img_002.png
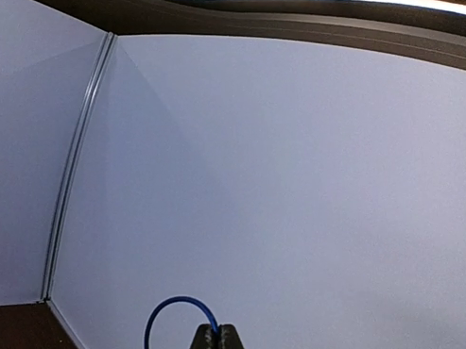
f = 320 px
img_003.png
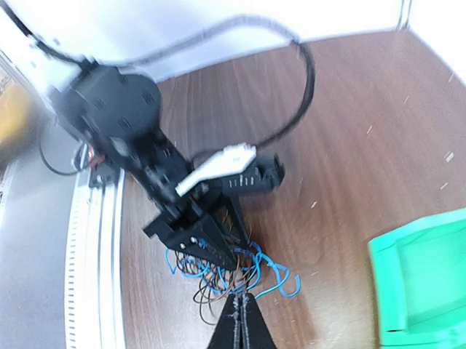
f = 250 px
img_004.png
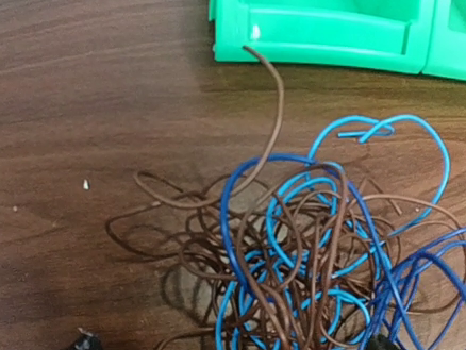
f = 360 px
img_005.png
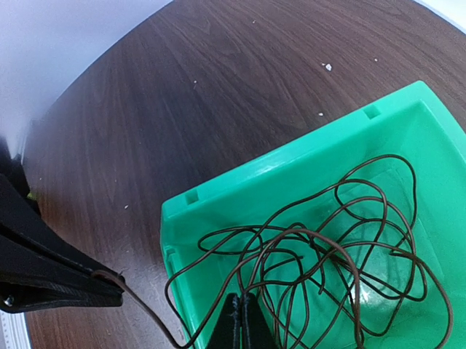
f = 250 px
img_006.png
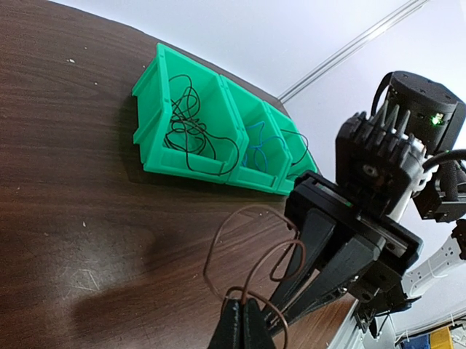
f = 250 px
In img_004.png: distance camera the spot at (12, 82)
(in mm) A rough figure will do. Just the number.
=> 179
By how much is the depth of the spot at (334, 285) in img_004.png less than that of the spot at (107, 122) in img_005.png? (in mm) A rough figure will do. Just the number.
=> 145
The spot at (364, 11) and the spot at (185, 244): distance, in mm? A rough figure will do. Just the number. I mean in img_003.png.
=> 648
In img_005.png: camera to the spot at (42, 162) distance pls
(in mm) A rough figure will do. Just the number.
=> 348
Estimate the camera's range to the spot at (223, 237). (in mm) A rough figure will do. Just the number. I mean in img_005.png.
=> 151
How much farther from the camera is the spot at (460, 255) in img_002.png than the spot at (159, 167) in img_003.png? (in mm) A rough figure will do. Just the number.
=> 126
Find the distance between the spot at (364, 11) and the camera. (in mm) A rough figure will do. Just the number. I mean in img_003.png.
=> 470
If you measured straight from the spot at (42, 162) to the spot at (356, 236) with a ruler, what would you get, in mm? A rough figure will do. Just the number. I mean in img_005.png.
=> 476
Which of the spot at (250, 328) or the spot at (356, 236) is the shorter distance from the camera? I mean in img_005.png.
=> spot at (250, 328)
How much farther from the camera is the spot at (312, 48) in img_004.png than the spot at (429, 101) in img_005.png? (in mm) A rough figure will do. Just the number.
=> 86
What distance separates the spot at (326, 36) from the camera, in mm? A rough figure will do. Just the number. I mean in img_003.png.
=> 477
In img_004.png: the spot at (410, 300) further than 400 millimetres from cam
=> no
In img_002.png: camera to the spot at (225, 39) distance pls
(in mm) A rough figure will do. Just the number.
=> 638
